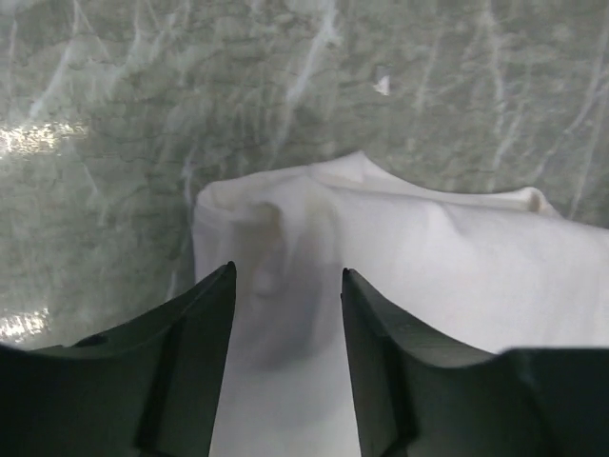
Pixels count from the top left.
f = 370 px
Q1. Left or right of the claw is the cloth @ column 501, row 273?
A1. right

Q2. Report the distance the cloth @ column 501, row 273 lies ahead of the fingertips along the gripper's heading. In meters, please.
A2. ~0.043 m

